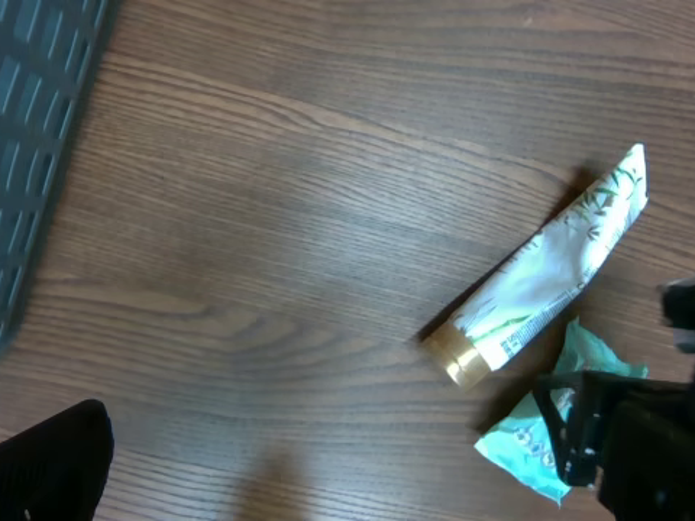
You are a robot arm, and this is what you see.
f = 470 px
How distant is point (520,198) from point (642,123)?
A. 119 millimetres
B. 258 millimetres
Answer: A
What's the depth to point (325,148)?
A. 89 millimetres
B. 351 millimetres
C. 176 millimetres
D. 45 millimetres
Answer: B
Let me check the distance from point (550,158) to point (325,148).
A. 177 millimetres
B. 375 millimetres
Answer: A
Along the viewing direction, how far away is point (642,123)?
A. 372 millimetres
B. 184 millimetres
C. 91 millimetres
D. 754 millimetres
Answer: A
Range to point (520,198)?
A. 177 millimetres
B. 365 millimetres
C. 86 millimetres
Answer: B
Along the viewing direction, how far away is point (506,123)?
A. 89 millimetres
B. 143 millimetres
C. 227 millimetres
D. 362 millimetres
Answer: D
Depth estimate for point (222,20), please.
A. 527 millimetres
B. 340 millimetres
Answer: B
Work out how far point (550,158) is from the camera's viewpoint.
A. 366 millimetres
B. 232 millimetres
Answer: A
